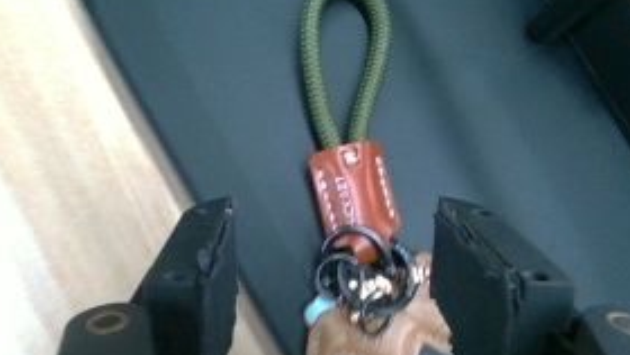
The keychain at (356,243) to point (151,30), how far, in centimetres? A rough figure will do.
11cm.
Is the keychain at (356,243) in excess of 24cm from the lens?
No.
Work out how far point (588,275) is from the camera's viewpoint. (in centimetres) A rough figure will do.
18cm.
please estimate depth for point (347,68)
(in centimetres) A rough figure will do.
18cm.
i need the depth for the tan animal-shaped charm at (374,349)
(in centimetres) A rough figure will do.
16cm.
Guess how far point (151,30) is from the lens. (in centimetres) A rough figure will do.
18cm.
